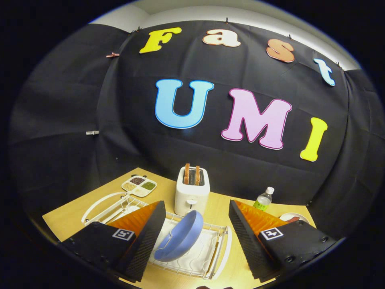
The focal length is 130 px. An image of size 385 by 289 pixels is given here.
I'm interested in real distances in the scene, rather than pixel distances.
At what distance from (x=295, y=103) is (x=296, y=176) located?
1.632 feet

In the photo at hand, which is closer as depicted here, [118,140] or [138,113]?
[138,113]

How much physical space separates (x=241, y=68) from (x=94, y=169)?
122.1 cm

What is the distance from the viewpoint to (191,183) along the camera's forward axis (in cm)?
46.8

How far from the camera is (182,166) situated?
744 mm

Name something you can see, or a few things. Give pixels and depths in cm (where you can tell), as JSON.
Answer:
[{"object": "white boxy toaster", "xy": [191, 194], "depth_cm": 40.4}, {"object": "clear plastic bottle", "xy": [263, 199]}, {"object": "light wooden table", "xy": [72, 219]}, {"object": "white bowl", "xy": [293, 218], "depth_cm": 39.4}, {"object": "white divided dish", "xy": [139, 186], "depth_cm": 58.4}, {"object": "white wire dish rack", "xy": [216, 256]}]

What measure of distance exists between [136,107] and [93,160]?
0.558 metres

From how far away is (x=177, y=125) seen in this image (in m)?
0.692

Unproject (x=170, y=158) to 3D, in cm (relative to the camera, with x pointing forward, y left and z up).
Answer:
(75.1, 12.7, -9.4)

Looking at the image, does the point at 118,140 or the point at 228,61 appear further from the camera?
the point at 118,140

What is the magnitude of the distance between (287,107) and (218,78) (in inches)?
16.01

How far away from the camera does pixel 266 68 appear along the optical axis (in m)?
0.516

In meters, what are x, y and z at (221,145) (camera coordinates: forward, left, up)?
(0.664, -0.151, -0.005)

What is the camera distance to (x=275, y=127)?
578mm

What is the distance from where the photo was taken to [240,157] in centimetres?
65.4

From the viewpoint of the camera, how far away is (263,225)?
0.245 ft

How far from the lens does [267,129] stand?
0.590 m
